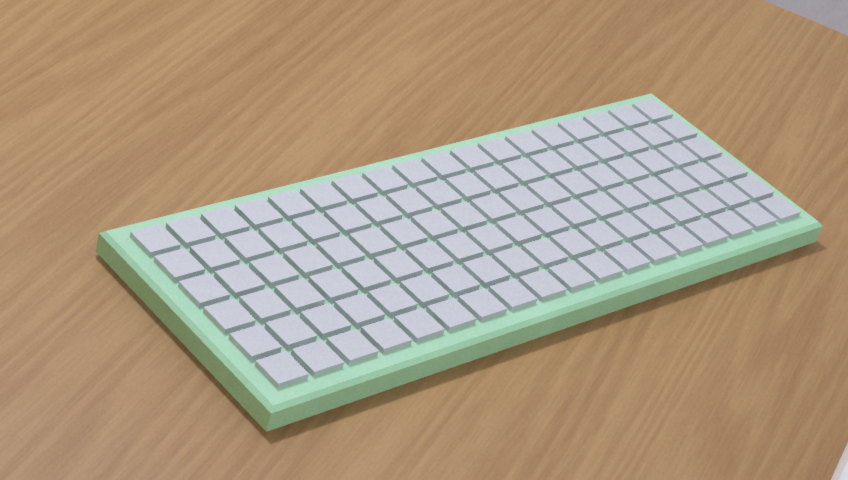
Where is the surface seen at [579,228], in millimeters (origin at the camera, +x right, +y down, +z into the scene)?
(75, -6, 986)

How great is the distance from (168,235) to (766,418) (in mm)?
281

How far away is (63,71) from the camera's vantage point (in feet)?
3.347

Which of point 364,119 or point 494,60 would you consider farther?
point 494,60

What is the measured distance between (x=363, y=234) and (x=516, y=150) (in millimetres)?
127

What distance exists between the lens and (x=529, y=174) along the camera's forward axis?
1015 millimetres

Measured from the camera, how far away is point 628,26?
3.970ft

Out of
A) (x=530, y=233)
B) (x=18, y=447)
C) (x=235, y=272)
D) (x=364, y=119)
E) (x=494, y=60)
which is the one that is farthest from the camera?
(x=494, y=60)

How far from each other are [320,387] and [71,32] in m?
0.301

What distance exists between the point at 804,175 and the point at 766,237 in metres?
0.102

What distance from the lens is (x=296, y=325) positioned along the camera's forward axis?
0.870 meters

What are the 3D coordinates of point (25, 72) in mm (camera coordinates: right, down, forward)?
(-197, -83, 1011)

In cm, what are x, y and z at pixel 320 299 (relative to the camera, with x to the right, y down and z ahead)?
(-4.5, 2.6, 88.9)

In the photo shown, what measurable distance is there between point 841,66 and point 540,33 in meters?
0.195

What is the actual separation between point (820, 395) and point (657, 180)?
15.1 cm

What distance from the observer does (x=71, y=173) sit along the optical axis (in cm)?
95.0

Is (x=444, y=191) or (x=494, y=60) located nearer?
(x=444, y=191)

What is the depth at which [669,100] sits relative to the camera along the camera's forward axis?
1.148 meters

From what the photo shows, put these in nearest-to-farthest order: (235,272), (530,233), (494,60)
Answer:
(235,272)
(530,233)
(494,60)

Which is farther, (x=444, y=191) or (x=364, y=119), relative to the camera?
(x=364, y=119)

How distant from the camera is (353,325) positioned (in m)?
0.884

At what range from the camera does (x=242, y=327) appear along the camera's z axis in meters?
0.863

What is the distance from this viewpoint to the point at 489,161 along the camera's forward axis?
1016mm
